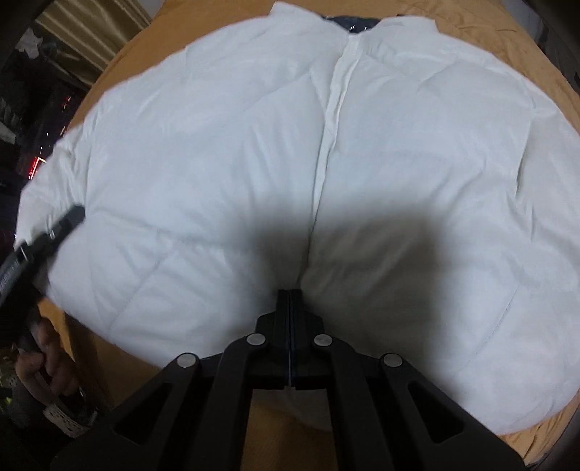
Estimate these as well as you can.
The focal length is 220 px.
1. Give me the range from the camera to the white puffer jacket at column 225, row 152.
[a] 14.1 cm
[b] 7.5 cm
a
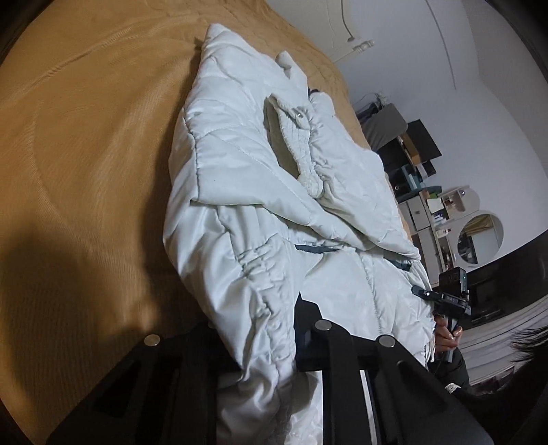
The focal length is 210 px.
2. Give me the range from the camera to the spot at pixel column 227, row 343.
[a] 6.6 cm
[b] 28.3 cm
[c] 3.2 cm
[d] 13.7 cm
a
